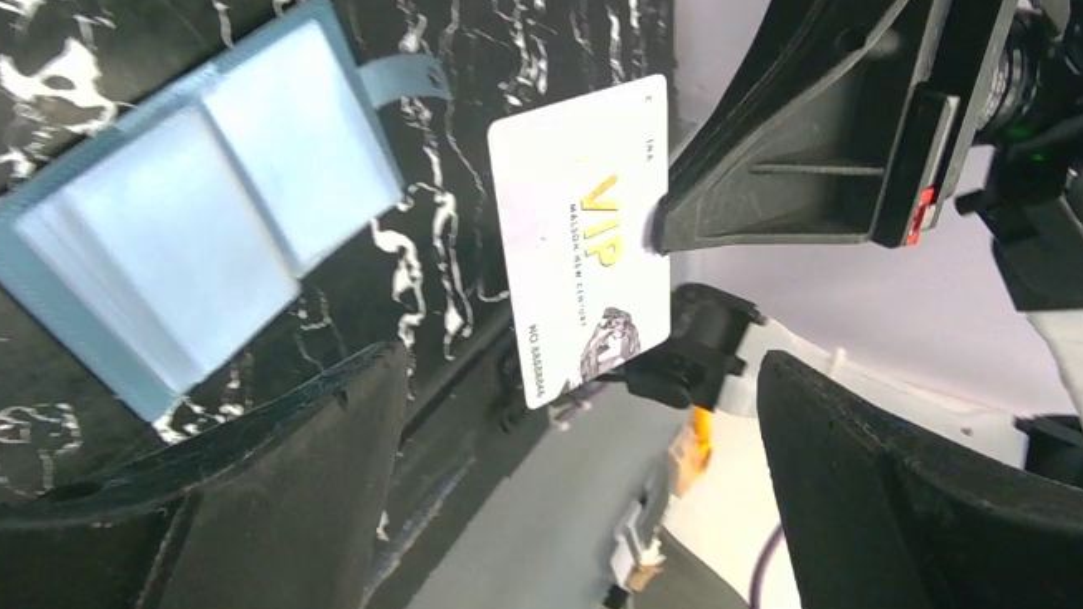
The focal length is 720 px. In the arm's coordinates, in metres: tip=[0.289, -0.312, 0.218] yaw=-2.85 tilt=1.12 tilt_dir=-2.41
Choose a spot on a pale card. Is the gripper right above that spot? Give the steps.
Pale card: pixel (579, 163)
Going straight down, the gripper lands at: (61, 193)
Error right in the picture ≈ 0.040 m
Error up in the picture ≈ 0.026 m
Picture right, in the arm's axes = (cos(yaw), sin(yaw)) = (cos(-2.85), sin(-2.85)) = (-0.958, -0.287)
Picture up, in the arm's axes = (-sin(yaw), cos(yaw)) = (0.287, -0.958)
Move = error right × picture right + error up × picture up = 0.040 × (-0.958, -0.287) + 0.026 × (0.287, -0.958) = (-0.031, -0.036) m
Goal = tip + move = (0.289, -0.312) + (-0.031, -0.036) = (0.258, -0.348) m
Distance to move = √((-0.031)² + (-0.036)²) = 0.048 m
Lined up (within 0.02 m)? 0.048 ≥ 0.02, so no
